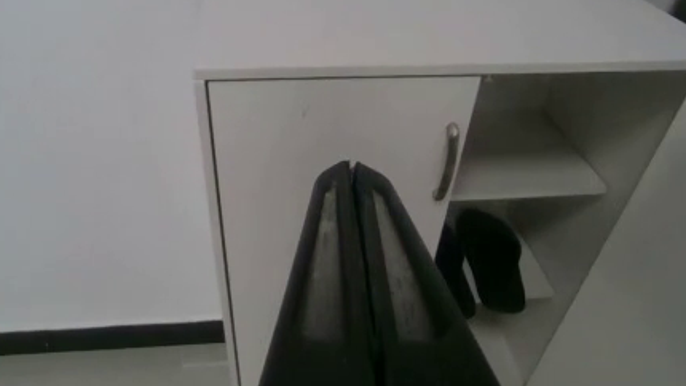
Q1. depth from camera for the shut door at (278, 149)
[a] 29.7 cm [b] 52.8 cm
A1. b

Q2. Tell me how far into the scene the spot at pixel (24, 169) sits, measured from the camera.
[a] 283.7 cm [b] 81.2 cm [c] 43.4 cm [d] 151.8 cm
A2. b

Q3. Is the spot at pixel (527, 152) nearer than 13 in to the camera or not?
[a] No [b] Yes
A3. a

